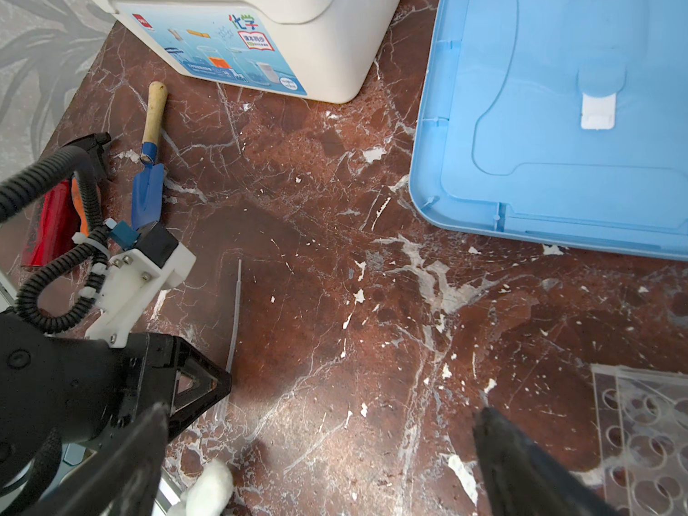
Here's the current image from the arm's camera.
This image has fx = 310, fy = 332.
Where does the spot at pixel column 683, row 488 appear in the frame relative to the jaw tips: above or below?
Below.
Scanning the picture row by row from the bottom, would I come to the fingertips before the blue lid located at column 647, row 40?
Yes.
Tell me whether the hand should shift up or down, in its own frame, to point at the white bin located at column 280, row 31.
Up.
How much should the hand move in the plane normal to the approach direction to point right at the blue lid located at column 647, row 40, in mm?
Right: 244 millimeters, up: 111 millimeters.
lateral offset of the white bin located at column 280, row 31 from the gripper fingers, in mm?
Left: 25 millimeters.
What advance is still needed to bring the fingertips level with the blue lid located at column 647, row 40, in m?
0.197 meters.
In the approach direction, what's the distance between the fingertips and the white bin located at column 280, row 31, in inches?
8.9 inches.
